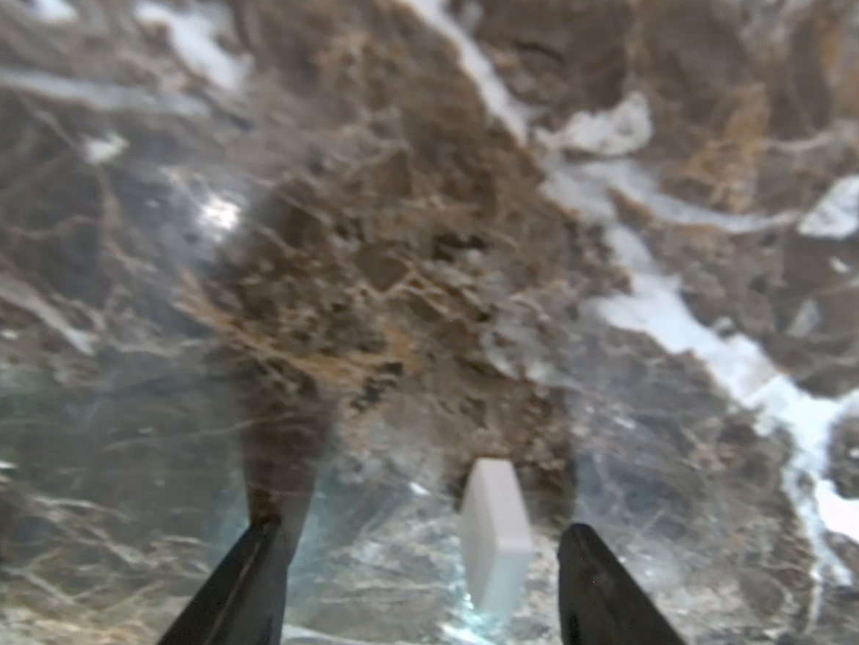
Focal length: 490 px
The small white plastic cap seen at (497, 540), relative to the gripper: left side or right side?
Right.

